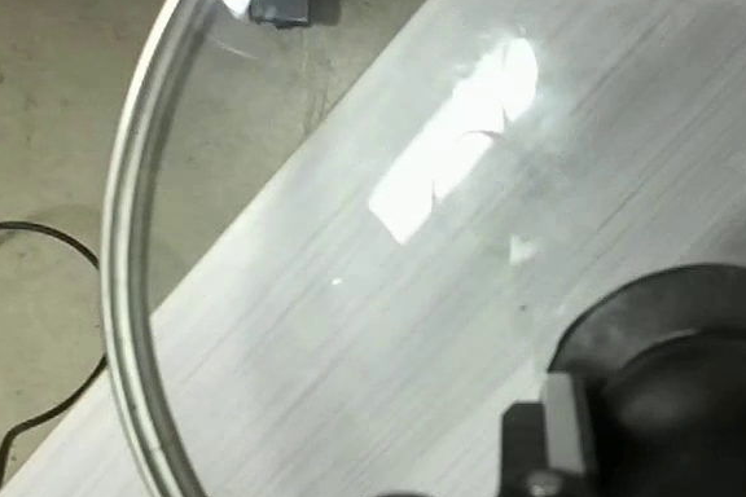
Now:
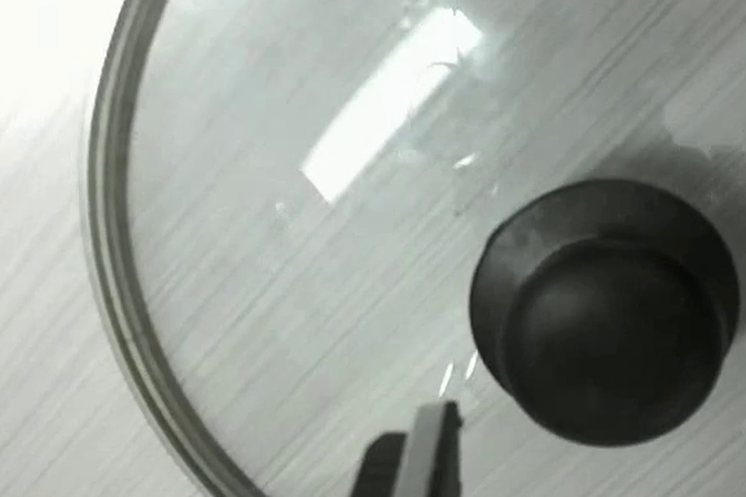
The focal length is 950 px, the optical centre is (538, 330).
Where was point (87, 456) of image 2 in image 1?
out of view
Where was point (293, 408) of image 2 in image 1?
out of view
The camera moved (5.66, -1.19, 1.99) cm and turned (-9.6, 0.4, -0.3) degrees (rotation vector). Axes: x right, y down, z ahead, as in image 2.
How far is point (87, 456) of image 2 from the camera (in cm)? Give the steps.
Match in image 1: out of view, so can't triangulate
Depth by eye ≈ 26.8 cm
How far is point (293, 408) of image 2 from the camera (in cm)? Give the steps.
Match in image 1: out of view, so can't triangulate
Depth by eye ≈ 26.1 cm
